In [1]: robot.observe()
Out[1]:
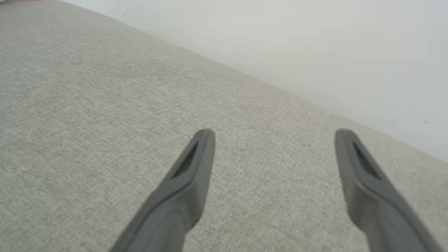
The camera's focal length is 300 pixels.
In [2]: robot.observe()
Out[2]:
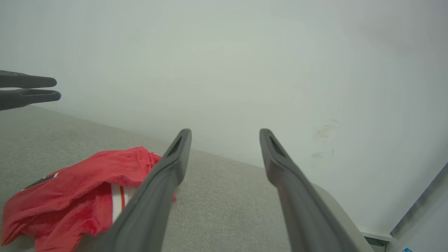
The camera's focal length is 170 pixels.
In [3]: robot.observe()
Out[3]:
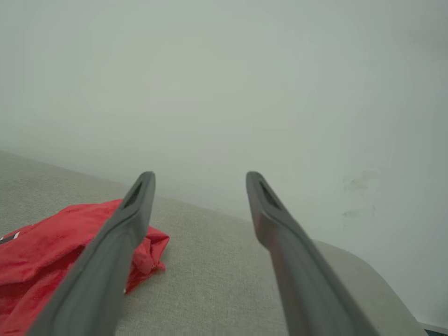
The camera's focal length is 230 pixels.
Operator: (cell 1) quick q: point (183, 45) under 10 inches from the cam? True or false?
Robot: false
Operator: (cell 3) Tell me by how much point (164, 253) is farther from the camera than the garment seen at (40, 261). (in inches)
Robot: 5.5
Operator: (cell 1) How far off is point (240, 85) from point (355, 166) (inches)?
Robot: 10.3
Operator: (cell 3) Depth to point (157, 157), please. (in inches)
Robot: 24.9
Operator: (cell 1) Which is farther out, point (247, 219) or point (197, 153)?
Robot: point (247, 219)
